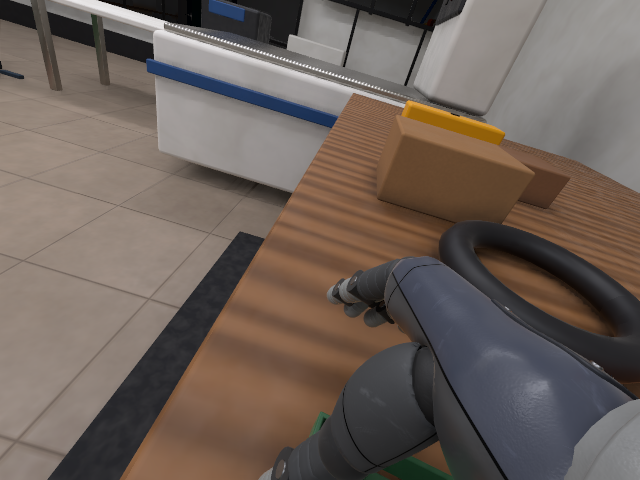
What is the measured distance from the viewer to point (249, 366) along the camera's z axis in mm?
218

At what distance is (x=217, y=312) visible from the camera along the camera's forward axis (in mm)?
1378

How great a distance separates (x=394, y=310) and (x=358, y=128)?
95.8cm

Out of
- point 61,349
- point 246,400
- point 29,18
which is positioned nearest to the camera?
point 246,400

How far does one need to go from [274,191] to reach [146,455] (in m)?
2.477

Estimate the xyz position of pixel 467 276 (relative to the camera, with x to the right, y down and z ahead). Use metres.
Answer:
(0.164, 0.041, 0.333)

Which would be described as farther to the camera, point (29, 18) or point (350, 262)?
point (29, 18)

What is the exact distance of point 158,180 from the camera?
2233 mm

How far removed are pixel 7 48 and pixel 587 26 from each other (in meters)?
6.839

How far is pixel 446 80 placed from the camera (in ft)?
5.923

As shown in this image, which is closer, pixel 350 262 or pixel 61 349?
pixel 350 262

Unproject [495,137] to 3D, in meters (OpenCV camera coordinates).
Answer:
(0.697, -0.407, 1.186)

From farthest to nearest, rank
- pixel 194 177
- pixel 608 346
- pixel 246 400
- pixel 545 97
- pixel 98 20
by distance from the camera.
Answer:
pixel 98 20 → pixel 545 97 → pixel 194 177 → pixel 608 346 → pixel 246 400

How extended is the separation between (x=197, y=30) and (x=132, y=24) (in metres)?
1.383

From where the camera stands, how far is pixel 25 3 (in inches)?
218.27

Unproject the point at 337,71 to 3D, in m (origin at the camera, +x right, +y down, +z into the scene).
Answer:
(0.119, -1.146, 2.030)

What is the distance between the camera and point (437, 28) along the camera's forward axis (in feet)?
7.332

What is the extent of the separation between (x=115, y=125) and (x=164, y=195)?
140.9 cm

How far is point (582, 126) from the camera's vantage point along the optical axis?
2368 mm

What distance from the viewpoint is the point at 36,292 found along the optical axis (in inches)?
49.25

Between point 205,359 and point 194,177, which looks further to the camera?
point 194,177

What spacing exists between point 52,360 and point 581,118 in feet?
11.878

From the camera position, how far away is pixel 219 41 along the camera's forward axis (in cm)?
184.3
